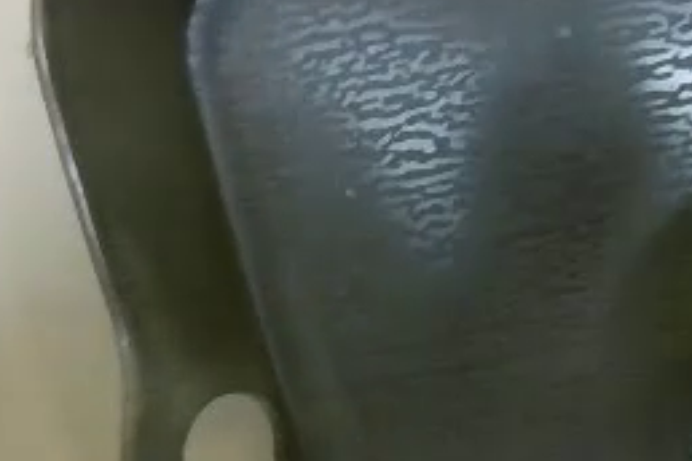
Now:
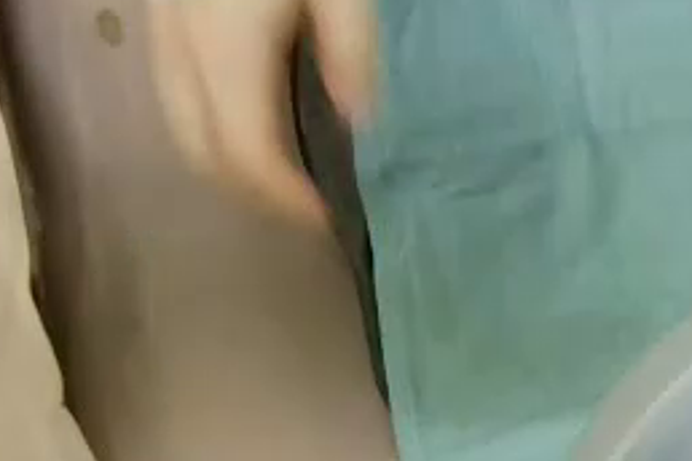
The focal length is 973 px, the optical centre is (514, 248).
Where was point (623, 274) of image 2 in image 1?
out of view
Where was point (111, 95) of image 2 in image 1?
out of view
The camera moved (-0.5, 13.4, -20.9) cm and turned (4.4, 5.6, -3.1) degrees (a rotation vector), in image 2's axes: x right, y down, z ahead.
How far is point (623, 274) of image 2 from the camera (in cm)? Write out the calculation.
In image 1: out of view, so can't triangulate
Estimated depth ≈ 42.9 cm
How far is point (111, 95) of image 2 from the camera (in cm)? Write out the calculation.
In image 1: out of view, so can't triangulate
Estimated depth ≈ 39.3 cm
